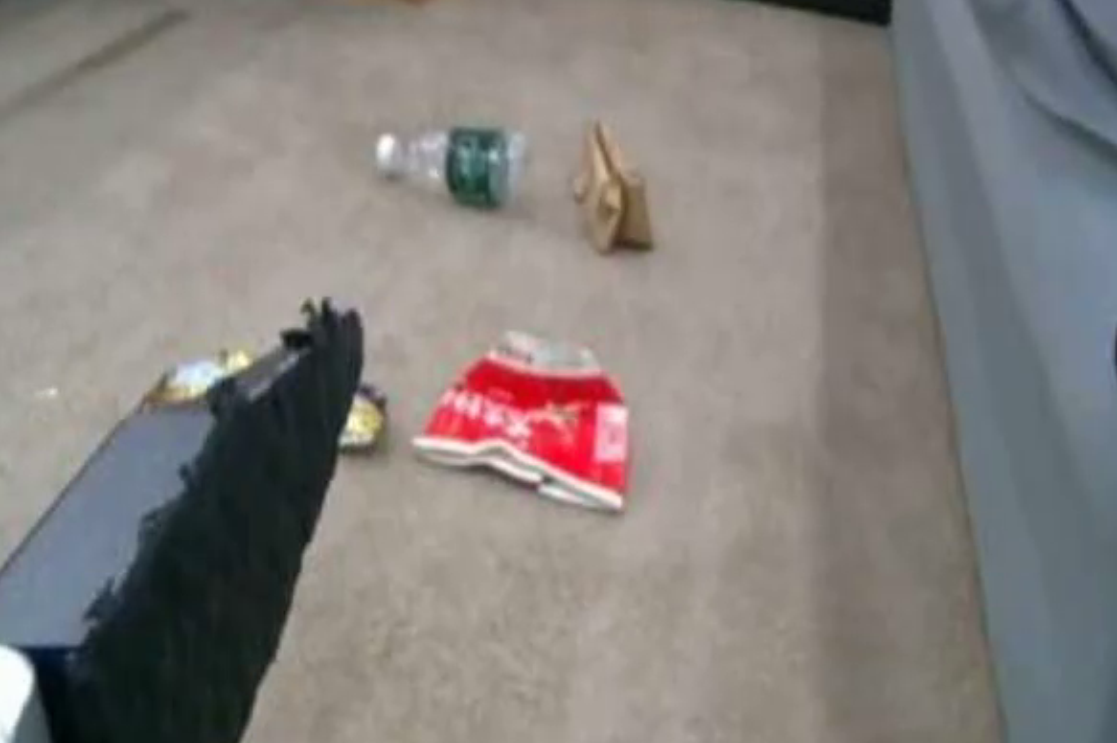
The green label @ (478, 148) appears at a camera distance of 102.6 cm.
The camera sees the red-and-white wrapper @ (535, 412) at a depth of 75.2 cm.
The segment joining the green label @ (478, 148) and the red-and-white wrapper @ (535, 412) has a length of 35.7 cm.
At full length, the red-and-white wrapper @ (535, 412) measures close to 15.0 cm.
